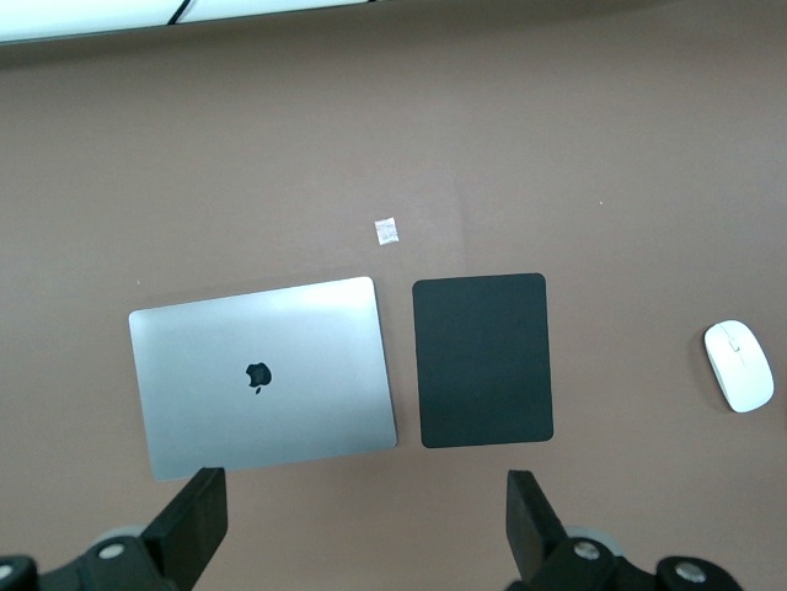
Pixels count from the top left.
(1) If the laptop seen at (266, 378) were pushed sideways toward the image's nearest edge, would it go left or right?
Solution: left
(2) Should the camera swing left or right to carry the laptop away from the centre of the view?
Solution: right
